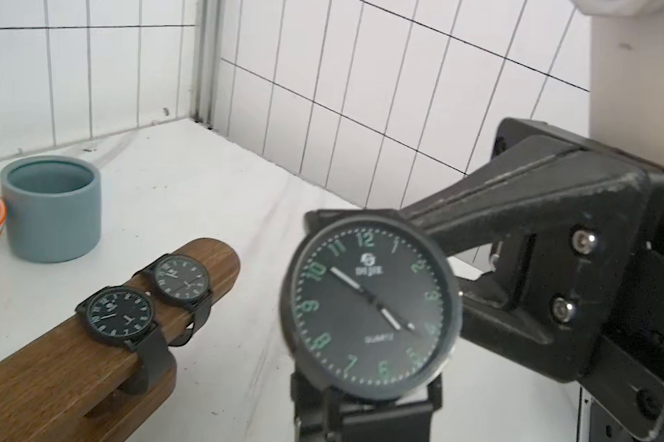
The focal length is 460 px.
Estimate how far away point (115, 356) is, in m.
0.28
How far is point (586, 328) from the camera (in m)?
0.14
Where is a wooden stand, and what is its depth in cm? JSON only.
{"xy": [25, 429], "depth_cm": 23.6}
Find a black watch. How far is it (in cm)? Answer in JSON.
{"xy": [117, 312], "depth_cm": 29.7}
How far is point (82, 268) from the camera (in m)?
0.44
